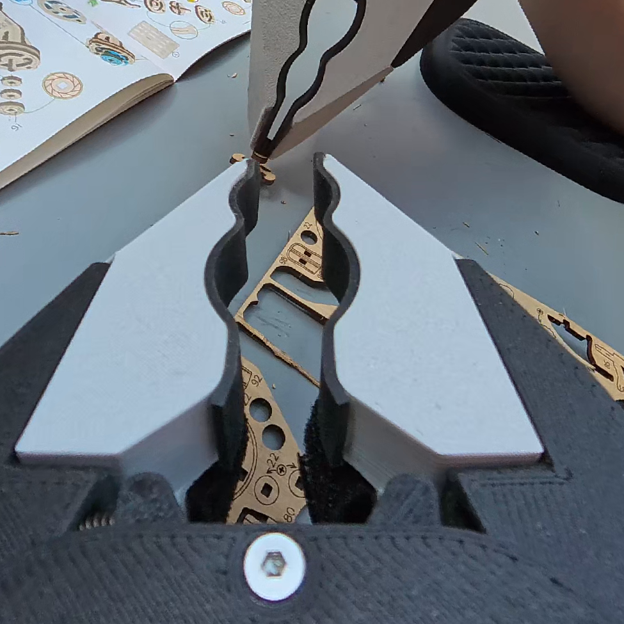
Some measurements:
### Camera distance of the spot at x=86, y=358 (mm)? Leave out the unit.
78

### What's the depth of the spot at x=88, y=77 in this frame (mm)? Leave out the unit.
194

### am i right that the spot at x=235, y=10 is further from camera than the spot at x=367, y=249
Yes

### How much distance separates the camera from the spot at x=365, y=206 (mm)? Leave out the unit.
108

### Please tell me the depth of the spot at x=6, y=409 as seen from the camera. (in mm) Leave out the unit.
72

